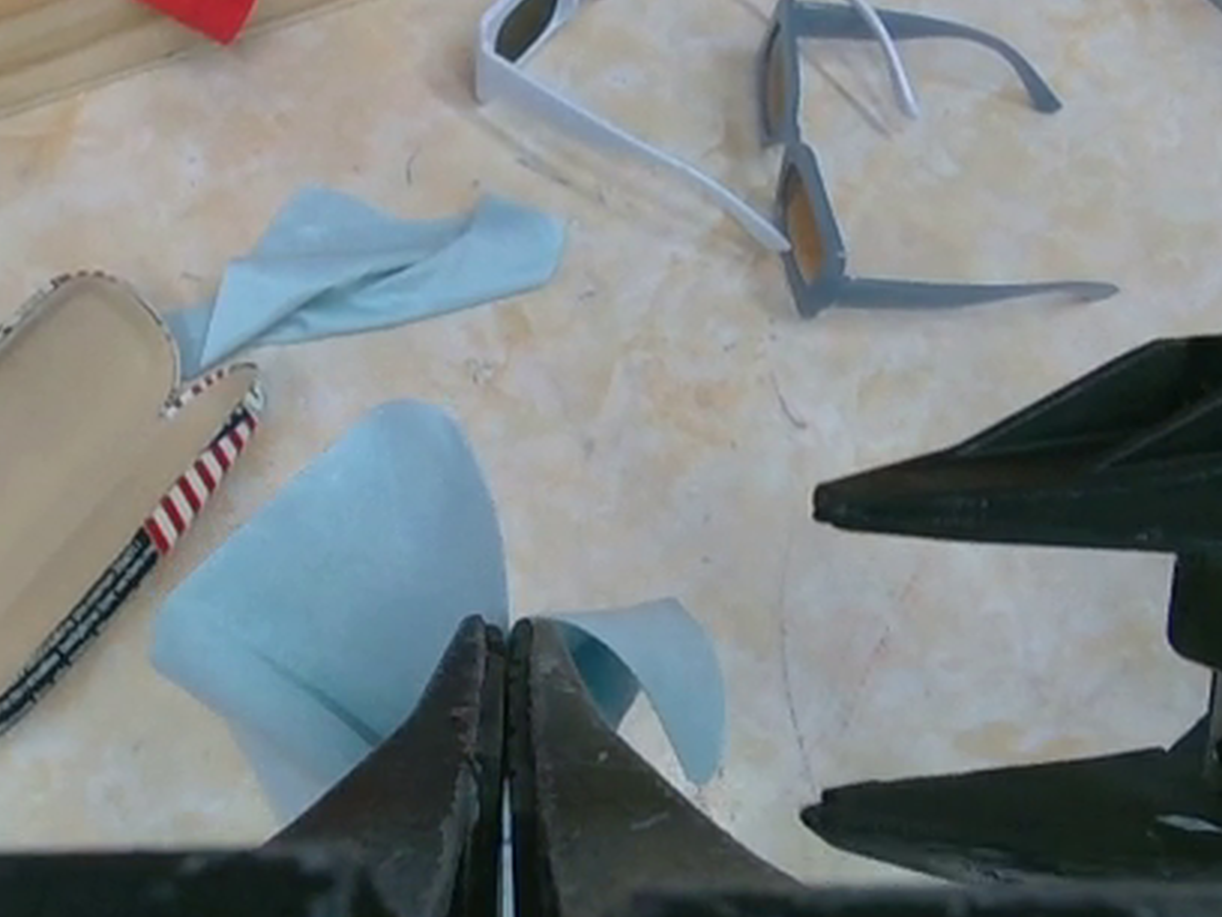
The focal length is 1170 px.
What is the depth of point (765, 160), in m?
0.515
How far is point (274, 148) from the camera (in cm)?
48.2
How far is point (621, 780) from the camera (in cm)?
9.4
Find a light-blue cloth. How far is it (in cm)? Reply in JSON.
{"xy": [342, 268], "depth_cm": 43.7}
